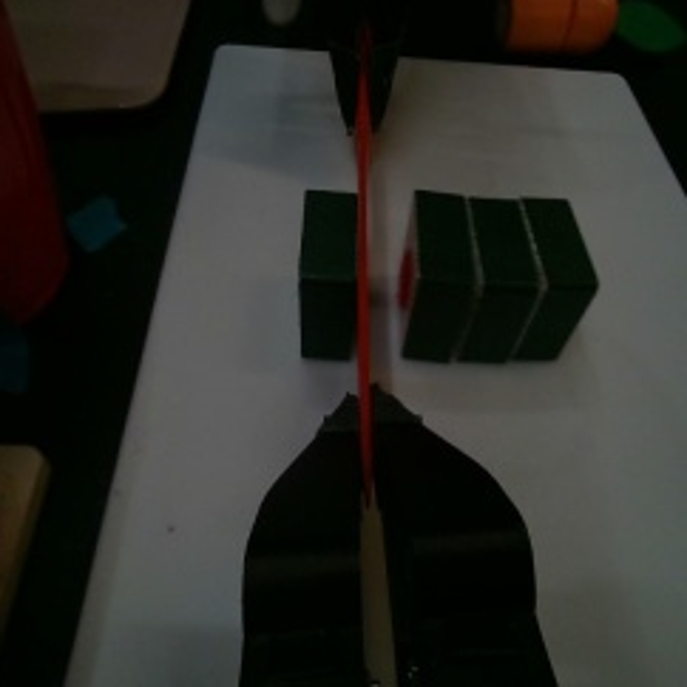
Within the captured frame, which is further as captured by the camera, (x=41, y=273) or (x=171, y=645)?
(x=41, y=273)

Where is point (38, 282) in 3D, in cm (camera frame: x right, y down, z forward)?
(-11.5, -1.7, 16.5)

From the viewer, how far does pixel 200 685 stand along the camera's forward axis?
0.117m

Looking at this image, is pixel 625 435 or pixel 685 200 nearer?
pixel 625 435

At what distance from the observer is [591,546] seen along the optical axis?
14.1cm

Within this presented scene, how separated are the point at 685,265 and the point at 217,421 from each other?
214mm

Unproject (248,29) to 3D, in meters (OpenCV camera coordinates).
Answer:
(-0.059, -0.146, 0.271)

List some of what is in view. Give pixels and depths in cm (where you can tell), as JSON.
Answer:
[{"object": "red knife", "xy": [361, 239]}, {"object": "single block", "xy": [330, 273], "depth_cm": 13.9}]

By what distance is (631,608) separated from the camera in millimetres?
133

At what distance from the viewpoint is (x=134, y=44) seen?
0.250 m

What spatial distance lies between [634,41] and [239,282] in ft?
0.969

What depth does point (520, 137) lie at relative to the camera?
0.772 feet

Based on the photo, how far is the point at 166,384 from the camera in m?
0.158

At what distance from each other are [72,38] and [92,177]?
92 mm

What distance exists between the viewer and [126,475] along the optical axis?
142mm

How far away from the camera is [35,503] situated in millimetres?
135

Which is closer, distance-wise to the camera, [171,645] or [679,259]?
[171,645]

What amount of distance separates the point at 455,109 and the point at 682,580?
0.635 ft
